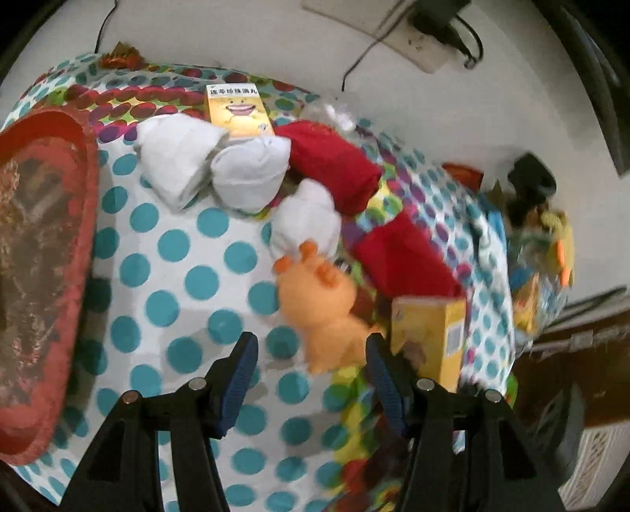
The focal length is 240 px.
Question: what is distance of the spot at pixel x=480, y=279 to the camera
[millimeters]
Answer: That's 294 millimeters.

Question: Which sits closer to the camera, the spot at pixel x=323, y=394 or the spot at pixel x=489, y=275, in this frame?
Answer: The spot at pixel x=323, y=394 is nearer.

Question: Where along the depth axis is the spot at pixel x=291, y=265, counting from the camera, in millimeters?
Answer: The camera is 143 millimeters from the spot at pixel x=291, y=265.

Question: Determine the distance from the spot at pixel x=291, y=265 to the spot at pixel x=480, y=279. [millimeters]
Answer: I get 303 millimeters.

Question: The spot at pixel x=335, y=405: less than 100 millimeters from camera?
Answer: No.

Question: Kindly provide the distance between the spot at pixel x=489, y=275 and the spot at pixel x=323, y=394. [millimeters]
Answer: That's roughly 292 millimeters.

